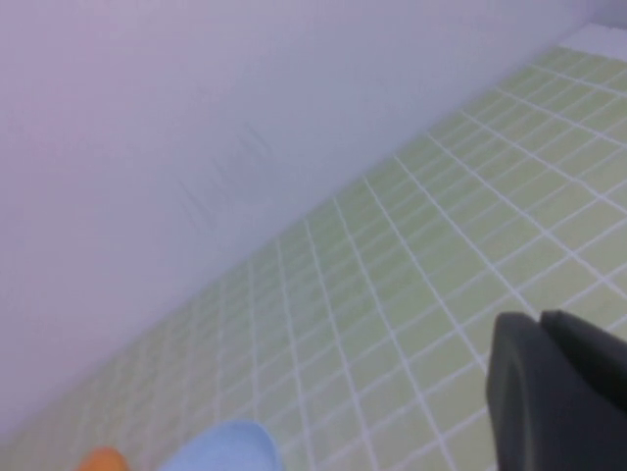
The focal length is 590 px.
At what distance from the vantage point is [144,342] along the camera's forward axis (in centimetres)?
87.8

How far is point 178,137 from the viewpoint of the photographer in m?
0.75

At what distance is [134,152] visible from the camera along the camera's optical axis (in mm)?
742

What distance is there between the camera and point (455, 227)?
58.2cm

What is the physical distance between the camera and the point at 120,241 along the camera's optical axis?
802 mm

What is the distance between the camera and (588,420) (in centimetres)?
8.1

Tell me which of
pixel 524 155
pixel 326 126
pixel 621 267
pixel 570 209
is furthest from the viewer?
pixel 326 126

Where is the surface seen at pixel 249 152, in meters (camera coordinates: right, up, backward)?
(-0.082, 0.126, -0.780)

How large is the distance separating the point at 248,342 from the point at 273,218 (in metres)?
0.22

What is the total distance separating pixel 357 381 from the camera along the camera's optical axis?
49.2cm

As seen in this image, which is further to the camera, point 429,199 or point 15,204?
point 15,204

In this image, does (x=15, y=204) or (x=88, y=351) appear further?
(x=88, y=351)

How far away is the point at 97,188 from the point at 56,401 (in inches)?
13.64

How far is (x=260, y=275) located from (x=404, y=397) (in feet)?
1.28

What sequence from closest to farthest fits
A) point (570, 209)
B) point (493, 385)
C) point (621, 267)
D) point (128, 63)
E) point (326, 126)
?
point (493, 385)
point (621, 267)
point (570, 209)
point (128, 63)
point (326, 126)

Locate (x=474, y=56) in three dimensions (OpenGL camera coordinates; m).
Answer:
(0.212, 0.249, -0.778)

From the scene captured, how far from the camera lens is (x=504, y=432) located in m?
0.08

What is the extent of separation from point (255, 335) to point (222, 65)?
322 mm

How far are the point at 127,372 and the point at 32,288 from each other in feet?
0.55

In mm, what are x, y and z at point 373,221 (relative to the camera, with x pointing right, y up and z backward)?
(74, 32, -709)

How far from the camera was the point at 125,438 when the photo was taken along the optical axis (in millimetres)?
682

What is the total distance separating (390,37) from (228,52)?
0.664ft

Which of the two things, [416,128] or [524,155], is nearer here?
[524,155]
